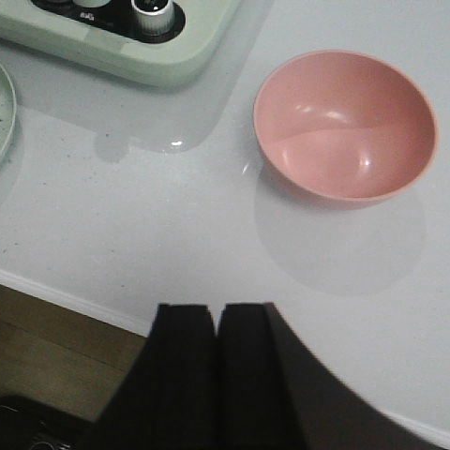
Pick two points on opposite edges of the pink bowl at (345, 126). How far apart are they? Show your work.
Actual size ≈ 13.3 cm
Edge pixels: (260, 89), (428, 164)
Size in pixels = √((428 − 260)² + (164 − 89)²) = 184 px
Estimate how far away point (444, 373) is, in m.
0.326
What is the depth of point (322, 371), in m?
0.082
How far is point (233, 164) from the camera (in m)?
0.394
